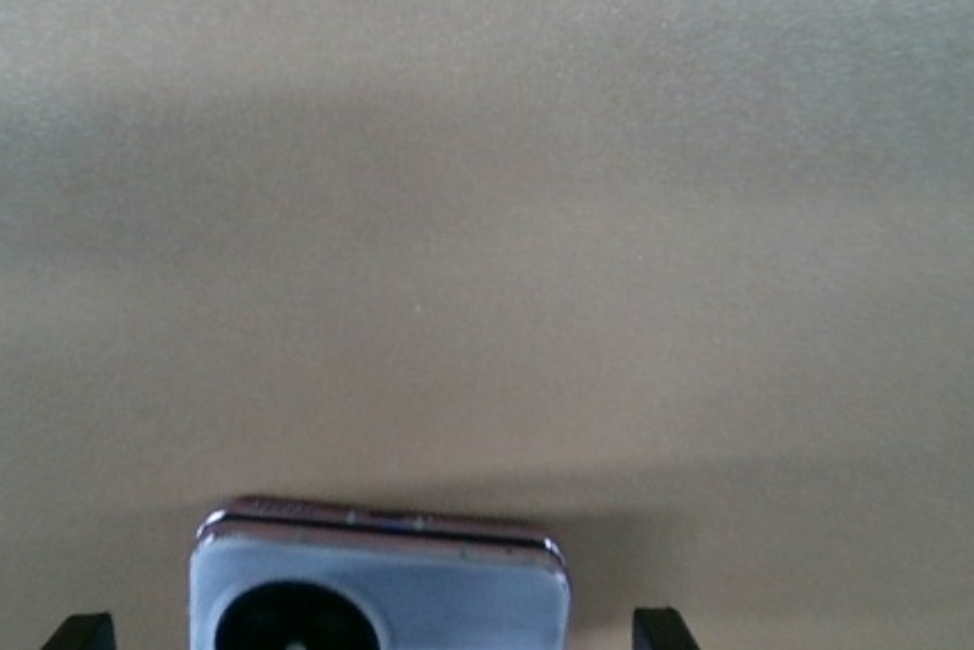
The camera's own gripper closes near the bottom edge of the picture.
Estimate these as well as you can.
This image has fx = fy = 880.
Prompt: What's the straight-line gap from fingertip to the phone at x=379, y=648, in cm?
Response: Around 0.6 centimeters, I'd say.

